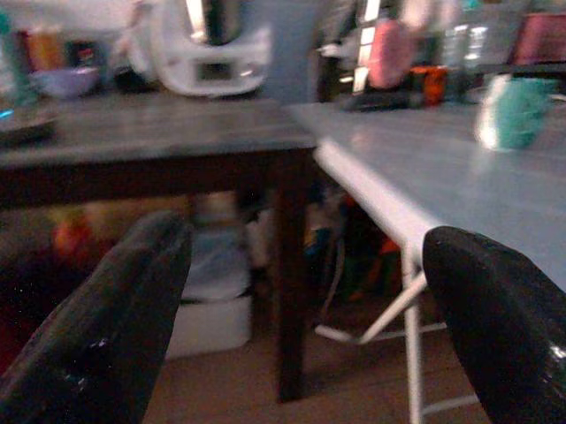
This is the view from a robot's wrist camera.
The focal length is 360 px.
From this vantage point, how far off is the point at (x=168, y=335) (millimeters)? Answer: 83 millimeters.
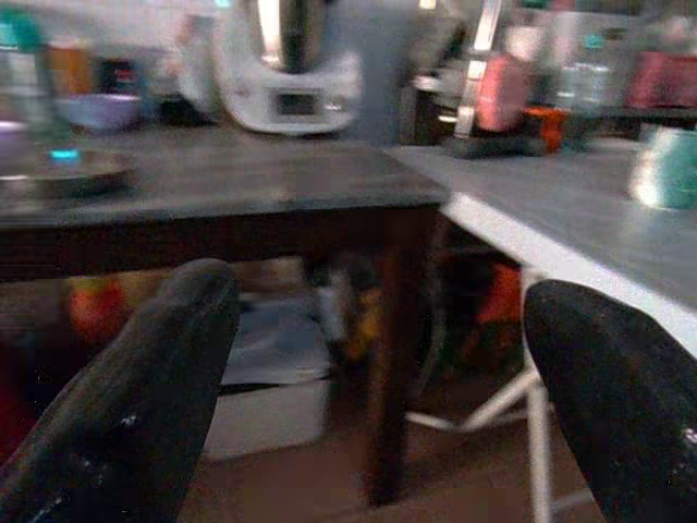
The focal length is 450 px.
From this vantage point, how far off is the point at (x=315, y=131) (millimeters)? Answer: 885 millimeters.
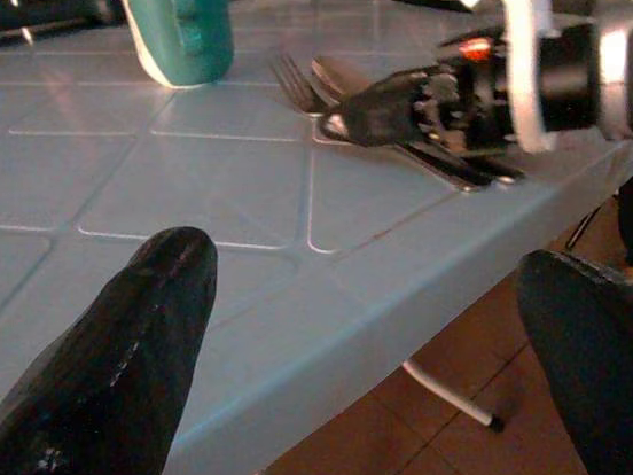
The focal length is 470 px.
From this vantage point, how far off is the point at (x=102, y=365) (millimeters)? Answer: 62 millimeters.
